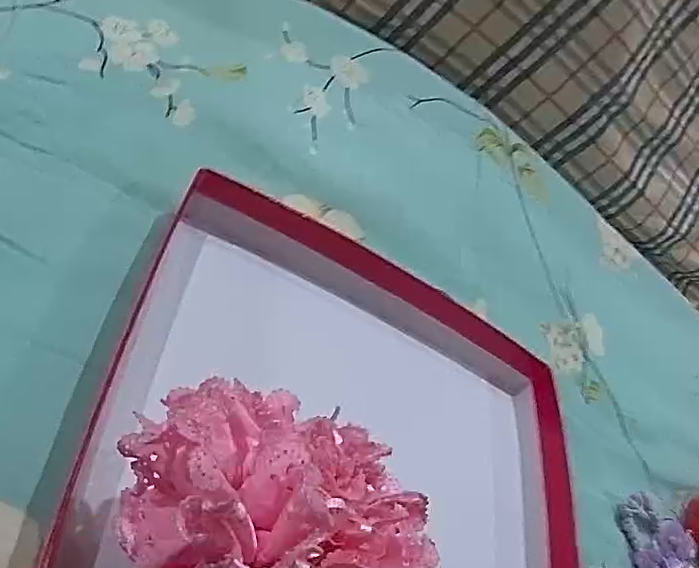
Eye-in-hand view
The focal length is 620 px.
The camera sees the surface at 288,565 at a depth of 10 centimetres.
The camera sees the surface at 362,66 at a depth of 39 centimetres.
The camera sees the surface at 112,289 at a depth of 22 centimetres.
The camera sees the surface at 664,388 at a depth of 45 centimetres.
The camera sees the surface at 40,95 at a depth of 26 centimetres.
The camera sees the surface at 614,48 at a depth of 43 centimetres.
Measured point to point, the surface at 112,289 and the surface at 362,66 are 24 centimetres apart.
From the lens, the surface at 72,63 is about 28 centimetres away.
